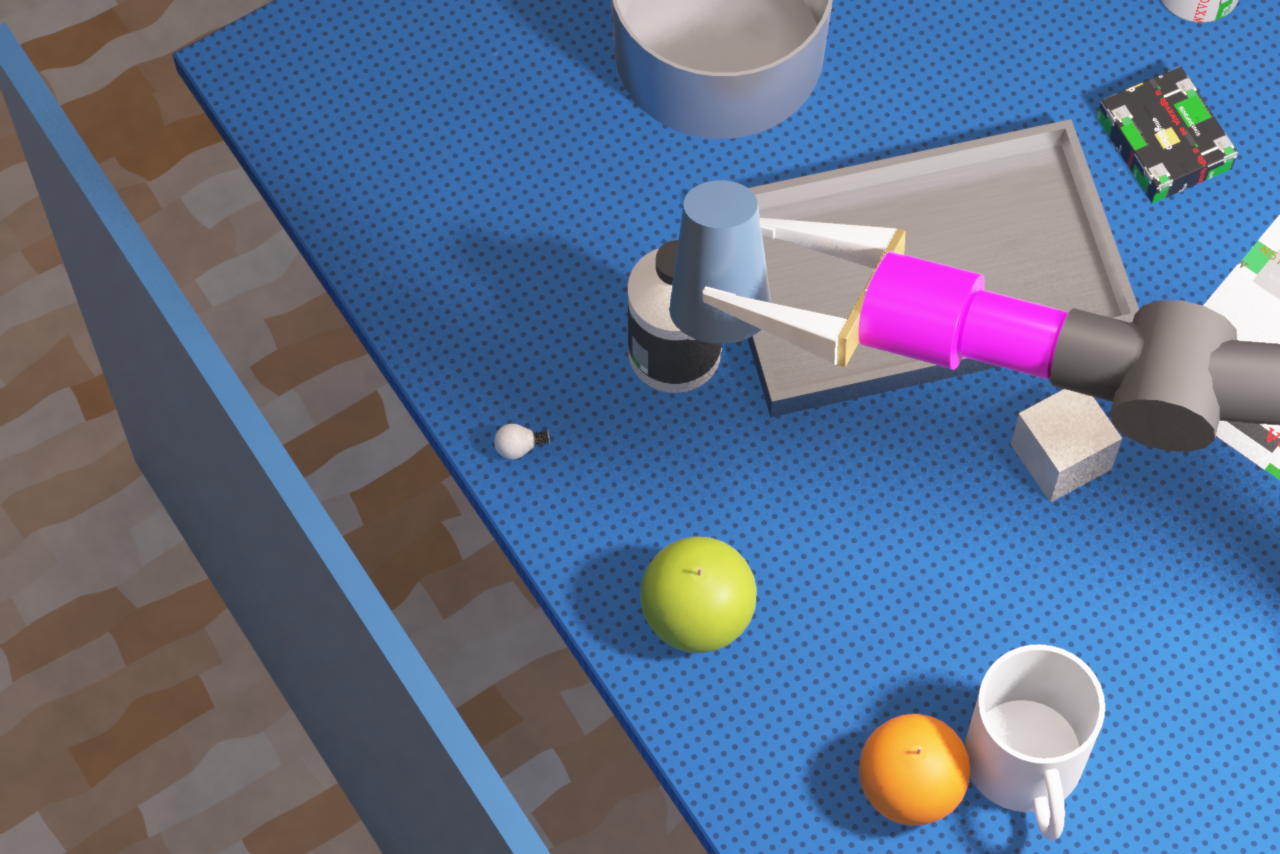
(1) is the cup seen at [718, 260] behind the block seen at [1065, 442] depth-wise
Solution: no
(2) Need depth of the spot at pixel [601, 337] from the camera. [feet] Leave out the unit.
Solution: 7
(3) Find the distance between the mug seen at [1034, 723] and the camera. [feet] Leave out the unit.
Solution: 7
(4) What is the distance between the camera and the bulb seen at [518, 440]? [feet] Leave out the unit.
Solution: 7
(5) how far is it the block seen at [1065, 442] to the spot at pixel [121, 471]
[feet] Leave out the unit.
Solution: 4
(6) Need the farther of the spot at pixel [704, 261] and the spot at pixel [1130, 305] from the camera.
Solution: spot at pixel [1130, 305]
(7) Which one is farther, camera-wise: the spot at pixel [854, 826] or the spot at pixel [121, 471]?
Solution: spot at pixel [121, 471]
